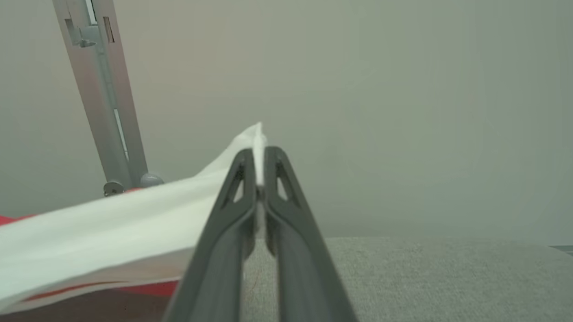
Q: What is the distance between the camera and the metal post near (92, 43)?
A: 44.7 centimetres.
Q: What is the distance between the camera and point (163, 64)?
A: 48.0 centimetres.
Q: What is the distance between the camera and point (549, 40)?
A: 51.2 centimetres.
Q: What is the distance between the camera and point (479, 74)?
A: 53.4 centimetres.
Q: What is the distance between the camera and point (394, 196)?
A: 64.2 centimetres.
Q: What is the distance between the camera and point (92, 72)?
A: 47.2 centimetres.
